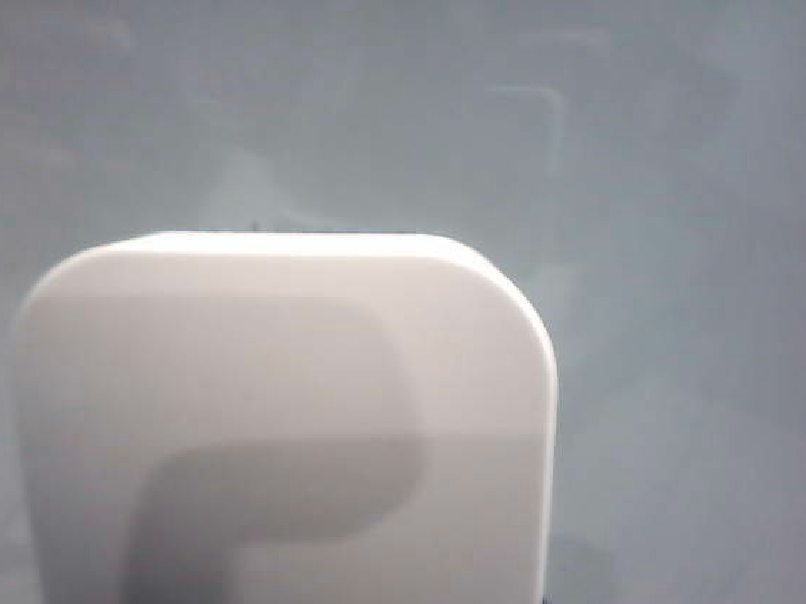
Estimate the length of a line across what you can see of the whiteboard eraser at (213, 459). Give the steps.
True size ≈ 6.3 cm
Edges: (22, 459), (552, 459)
Size in pixels = 552 − 22 = 530 px
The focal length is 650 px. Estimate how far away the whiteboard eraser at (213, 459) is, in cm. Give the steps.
Distance from the camera = focal length × true size ÷ size in pixels = 650 × 6.3 ÷ 530 = 7.7 cm
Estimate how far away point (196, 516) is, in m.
0.08
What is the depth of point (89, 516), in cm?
7.9
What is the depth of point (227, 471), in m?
0.08
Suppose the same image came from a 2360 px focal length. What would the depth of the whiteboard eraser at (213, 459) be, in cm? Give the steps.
Distance from the camera = focal length × true size ÷ size in pixels = 2360 × 6.3 ÷ 530 = 28.1 cm
